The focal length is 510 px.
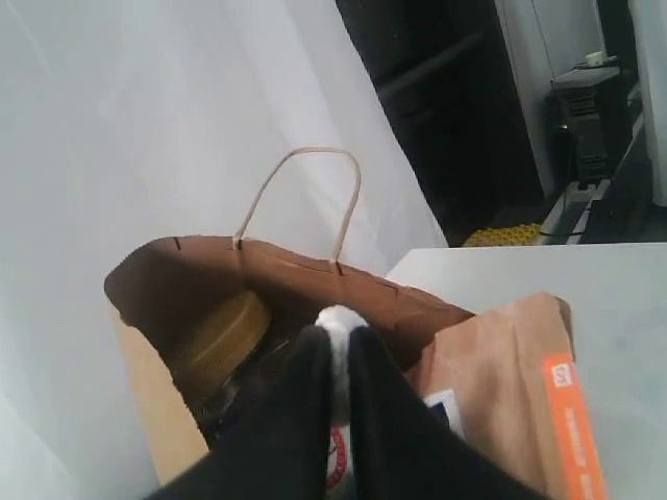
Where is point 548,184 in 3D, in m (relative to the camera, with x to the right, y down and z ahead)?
(0.911, -0.176, 2.183)

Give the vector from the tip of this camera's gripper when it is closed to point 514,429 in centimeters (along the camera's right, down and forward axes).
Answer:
(7.6, 5.5, 10.2)

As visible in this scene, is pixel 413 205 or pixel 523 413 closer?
pixel 523 413

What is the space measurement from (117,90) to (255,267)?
36.3 centimetres

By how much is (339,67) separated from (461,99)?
4.584 ft

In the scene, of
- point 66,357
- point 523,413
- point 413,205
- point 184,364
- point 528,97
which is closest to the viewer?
point 523,413

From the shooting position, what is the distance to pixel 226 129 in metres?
0.665

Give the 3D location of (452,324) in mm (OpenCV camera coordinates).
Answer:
(66, 54, 283)

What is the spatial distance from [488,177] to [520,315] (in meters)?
2.057

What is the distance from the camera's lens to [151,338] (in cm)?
31.2

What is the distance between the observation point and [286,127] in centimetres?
73.2

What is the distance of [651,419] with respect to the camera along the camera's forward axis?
40.8 centimetres

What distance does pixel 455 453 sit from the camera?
0.069 metres

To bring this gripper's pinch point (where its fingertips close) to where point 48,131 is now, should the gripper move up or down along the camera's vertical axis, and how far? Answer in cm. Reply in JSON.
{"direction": "up", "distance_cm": 12.7}

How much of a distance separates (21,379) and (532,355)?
486 mm

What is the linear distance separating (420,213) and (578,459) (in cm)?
74.0

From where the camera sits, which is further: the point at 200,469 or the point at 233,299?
the point at 233,299

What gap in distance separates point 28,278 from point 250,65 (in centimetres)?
37.9

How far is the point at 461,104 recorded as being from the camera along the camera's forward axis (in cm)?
207.0

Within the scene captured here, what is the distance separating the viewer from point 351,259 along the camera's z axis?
0.810 m

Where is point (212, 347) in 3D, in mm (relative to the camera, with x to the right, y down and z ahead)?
(-68, 68, 288)

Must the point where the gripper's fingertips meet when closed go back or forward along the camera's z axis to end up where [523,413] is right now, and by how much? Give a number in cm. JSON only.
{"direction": "forward", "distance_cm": 10.0}

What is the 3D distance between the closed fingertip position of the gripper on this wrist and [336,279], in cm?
18.5

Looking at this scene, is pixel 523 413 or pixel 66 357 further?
pixel 66 357

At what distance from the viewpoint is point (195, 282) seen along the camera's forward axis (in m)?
0.323

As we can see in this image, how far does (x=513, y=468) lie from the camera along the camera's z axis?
21.7cm

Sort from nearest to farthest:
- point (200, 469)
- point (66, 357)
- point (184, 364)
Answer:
point (200, 469), point (184, 364), point (66, 357)
